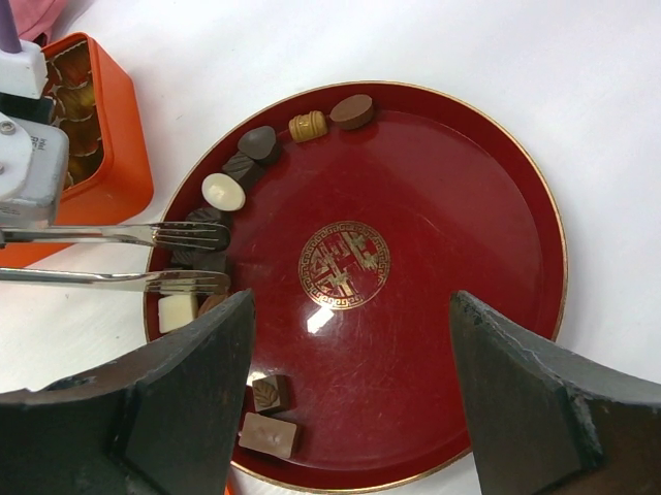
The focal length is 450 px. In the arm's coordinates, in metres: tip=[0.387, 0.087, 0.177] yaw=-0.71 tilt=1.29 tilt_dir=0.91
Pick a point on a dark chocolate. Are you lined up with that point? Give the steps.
Dark chocolate: pixel (199, 257)
Going straight down, the gripper lands at: (398, 366)
Offset right in the picture ≈ -0.148 m
Offset up in the picture ≈ 0.085 m
Picture right, in the arm's axes = (cos(yaw), sin(yaw)) = (cos(-0.71), sin(-0.71)) = (0.758, -0.652)
Picture up, in the arm's axes = (-sin(yaw), cos(yaw)) = (0.652, 0.758)
Move = offset right × picture right + offset up × picture up = -0.148 × (0.758, -0.652) + 0.085 × (0.652, 0.758) = (-0.057, 0.161) m
Goal = tip + move = (0.387, 0.087) + (-0.057, 0.161) = (0.330, 0.248) m
Distance to move = √((-0.057)² + 0.161²) = 0.171 m
Lined up (within 0.02 m)? 0.171 ≥ 0.02, so no
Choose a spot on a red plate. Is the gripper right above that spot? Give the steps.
Red plate: pixel (499, 207)
Going straight down, the gripper lands at: (398, 366)
Offset right in the picture ≈ 0.078 m
Offset up in the picture ≈ 0.109 m
Picture right, in the arm's axes = (cos(yaw), sin(yaw)) = (cos(-0.71), sin(-0.71)) = (0.758, -0.652)
Picture up, in the arm's axes = (-sin(yaw), cos(yaw)) = (0.652, 0.758)
Move = offset right × picture right + offset up × picture up = 0.078 × (0.758, -0.652) + 0.109 × (0.652, 0.758) = (0.130, 0.032) m
Goal = tip + move = (0.387, 0.087) + (0.130, 0.032) = (0.517, 0.119) m
Distance to move = √(0.130² + 0.032²) = 0.134 m
Lined up (within 0.02 m)? 0.134 ≥ 0.02, so no
